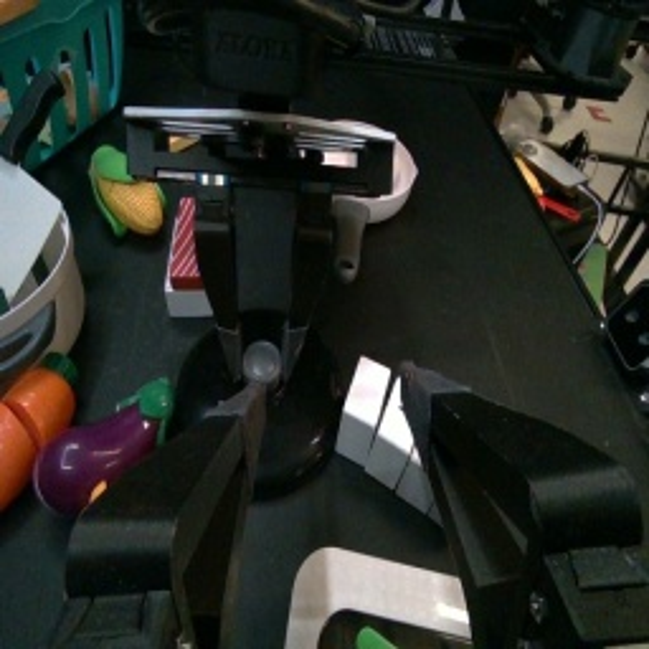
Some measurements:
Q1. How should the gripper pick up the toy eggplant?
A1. Close the fingers gently across the middle of its purple body so it doesn't roll away.

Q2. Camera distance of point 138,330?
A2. 30.7 cm.

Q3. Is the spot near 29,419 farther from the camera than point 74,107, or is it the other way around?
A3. Point 74,107.

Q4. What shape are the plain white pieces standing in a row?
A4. Rectangular blocks

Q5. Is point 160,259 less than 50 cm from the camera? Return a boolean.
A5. True

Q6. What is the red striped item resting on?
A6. A white block

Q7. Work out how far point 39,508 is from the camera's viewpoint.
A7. 23.2 cm.

